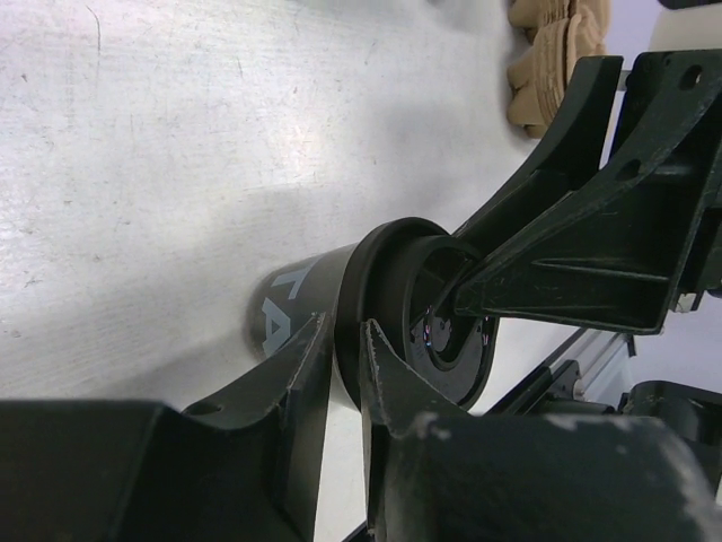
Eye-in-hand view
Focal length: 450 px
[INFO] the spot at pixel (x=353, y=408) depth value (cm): 16.0
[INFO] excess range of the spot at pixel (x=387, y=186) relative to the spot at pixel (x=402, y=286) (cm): 15.7
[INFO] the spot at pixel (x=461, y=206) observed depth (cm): 37.5
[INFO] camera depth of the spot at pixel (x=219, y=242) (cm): 22.4
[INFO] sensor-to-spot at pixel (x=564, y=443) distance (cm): 3.2
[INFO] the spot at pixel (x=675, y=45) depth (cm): 18.4
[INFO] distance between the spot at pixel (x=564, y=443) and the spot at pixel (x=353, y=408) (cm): 13.4
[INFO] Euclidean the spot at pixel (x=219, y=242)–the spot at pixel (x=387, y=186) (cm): 13.4
